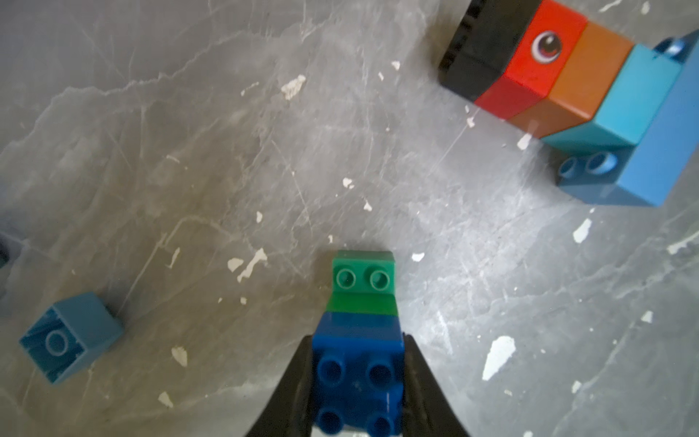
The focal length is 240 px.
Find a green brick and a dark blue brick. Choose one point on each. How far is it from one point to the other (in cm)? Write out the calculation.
Green brick: at (363, 279), depth ≈ 11.7 cm
Dark blue brick: at (357, 378), depth ≈ 8.1 cm
Offset across the image ≈ 2.1 cm
Depth offset = 11.7 − 8.1 = 3.6 cm
Distance = √(offset across the image² + depth offset²) = √(2.1² + 3.6²) = 4.2 cm
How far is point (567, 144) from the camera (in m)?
0.12
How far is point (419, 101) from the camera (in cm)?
13.2
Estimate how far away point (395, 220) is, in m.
0.14
